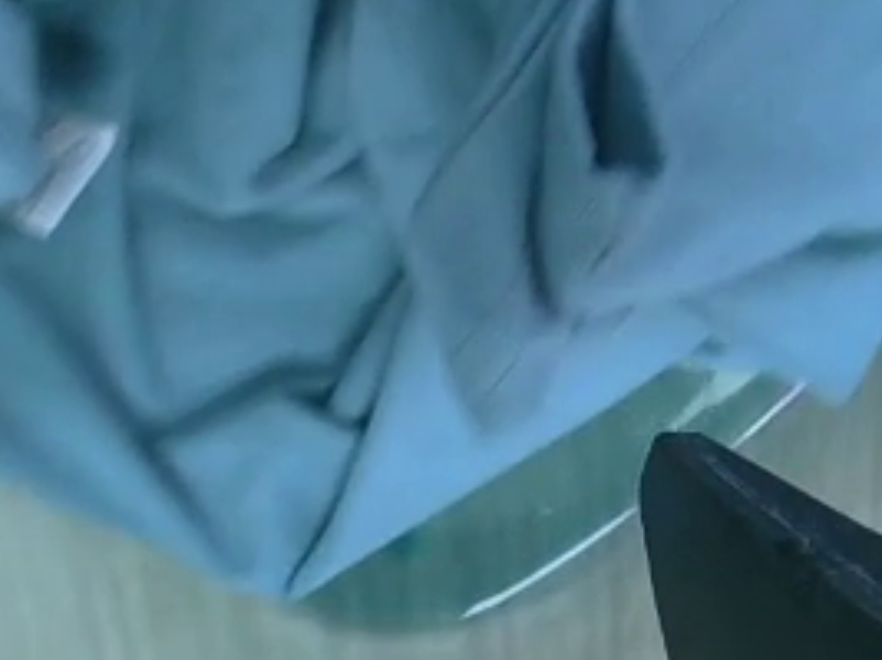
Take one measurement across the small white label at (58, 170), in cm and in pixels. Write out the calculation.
Physical size: about 2.1 cm
Endpoints: (20, 228), (92, 121)
Apparent size = sqrt((92 - 20)^2 + (228 - 121)^2) = 129 px
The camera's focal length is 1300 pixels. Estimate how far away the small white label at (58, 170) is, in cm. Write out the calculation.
Depth = focal length * physical size / apparent size = 1300 * 2.1 / 129 = 21.2 cm
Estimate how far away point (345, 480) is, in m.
0.25
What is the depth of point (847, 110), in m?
0.19
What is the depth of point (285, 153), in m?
0.23
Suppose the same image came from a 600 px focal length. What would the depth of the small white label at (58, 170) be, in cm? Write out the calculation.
Depth = focal length * physical size / apparent size = 600 * 2.1 / 129 = 9.8 cm
